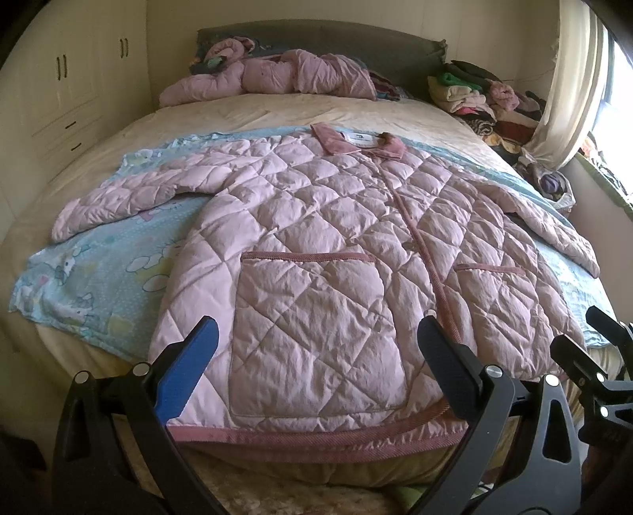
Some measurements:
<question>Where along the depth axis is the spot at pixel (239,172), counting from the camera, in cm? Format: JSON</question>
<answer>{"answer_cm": 39.9}</answer>
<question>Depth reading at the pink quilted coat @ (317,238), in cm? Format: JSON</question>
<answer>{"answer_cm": 28.4}</answer>
